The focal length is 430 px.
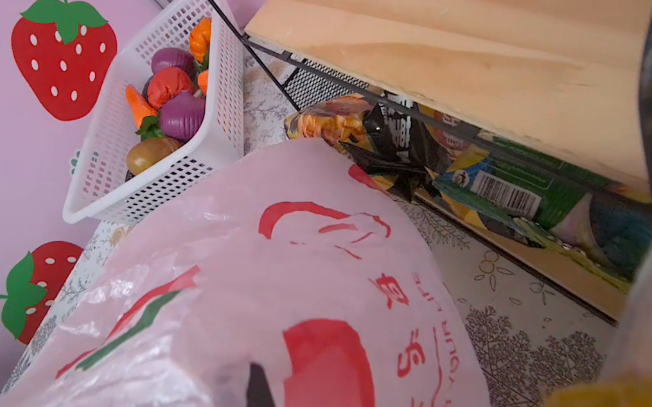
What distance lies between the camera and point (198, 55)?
621 millimetres

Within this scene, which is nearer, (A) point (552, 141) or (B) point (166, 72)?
(A) point (552, 141)

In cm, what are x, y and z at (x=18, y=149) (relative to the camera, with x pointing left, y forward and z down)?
(48.7, 59.9, -7.8)

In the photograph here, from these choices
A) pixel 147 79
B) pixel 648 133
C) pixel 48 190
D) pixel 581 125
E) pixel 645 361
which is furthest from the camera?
pixel 147 79

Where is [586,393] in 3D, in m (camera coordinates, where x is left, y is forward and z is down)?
(-0.047, 0.097, 0.032)

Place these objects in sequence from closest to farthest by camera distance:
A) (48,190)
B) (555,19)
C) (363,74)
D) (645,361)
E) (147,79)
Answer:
1. (645,361)
2. (555,19)
3. (363,74)
4. (48,190)
5. (147,79)

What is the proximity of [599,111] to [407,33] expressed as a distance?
101 mm

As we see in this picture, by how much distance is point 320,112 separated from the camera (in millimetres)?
348

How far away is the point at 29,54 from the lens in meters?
0.582

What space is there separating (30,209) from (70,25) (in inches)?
11.52

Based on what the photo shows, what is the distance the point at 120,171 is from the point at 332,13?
17.91 inches

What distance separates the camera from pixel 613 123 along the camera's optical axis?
169mm

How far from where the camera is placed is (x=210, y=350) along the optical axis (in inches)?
3.60

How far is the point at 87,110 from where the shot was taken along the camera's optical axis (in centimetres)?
66.9

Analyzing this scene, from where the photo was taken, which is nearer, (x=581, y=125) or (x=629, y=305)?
(x=629, y=305)

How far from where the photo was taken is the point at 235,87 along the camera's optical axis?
55.3 centimetres

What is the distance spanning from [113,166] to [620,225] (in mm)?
577

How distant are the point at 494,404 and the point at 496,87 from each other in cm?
19.7

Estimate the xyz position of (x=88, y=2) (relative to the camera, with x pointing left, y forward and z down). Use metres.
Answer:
(0.398, 0.633, -0.315)

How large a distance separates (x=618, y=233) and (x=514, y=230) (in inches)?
2.17

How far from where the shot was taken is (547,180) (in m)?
0.274

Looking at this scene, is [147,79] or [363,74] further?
[147,79]

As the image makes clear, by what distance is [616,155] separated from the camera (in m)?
0.164
